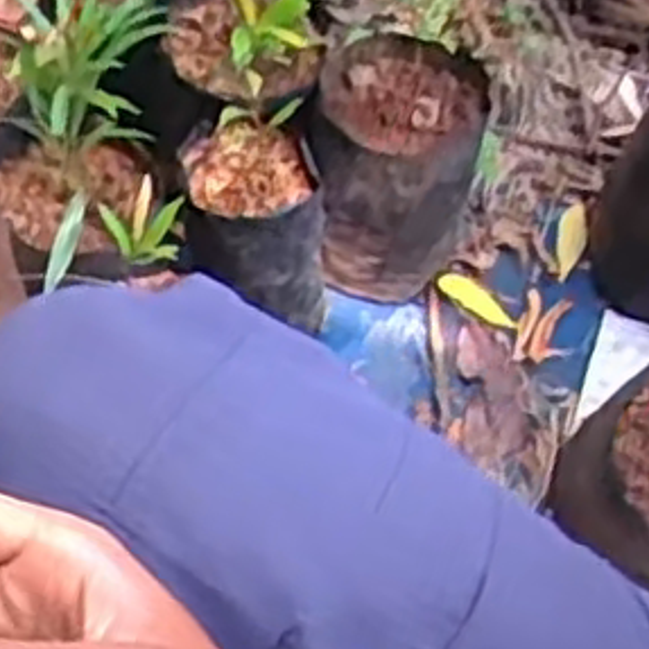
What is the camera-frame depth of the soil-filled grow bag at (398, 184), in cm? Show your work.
Edge pixels: (416, 38), (360, 298)
Physical size across the line of sight ≈ 18.8 cm
Size in pixels = √((416 - 360)² + (298 - 38)²) = 266 px
Focal length ≈ 1310 px
Depth = focal length × physical size / size in pixels = 1310 × 18.8 / 266 = 92.6 cm
